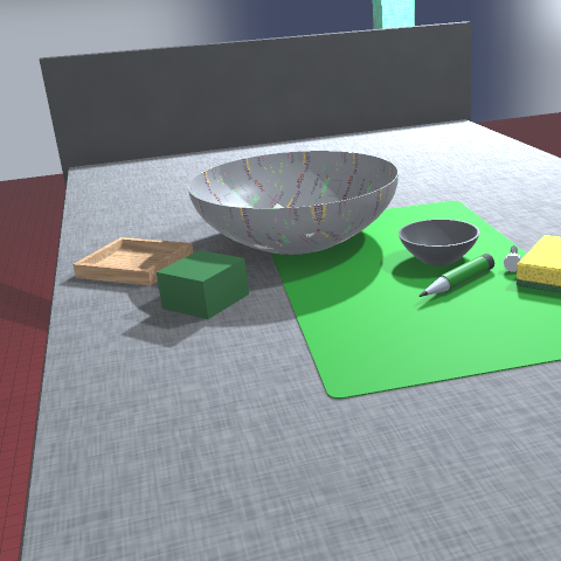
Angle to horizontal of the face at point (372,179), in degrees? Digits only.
61
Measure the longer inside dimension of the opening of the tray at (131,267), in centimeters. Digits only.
8.6
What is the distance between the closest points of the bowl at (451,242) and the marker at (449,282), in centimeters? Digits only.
1.5
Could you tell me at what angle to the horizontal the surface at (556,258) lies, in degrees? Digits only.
0
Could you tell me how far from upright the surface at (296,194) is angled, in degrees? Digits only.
50
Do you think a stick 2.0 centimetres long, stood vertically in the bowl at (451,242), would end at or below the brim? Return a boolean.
True
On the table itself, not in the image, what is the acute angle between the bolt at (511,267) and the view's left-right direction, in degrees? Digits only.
72
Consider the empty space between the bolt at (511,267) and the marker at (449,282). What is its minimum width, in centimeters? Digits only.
0.9
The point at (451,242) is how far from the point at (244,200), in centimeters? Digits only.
28.2
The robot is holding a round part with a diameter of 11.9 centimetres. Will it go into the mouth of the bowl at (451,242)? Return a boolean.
False
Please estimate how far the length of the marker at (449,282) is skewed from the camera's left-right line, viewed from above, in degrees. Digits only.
40
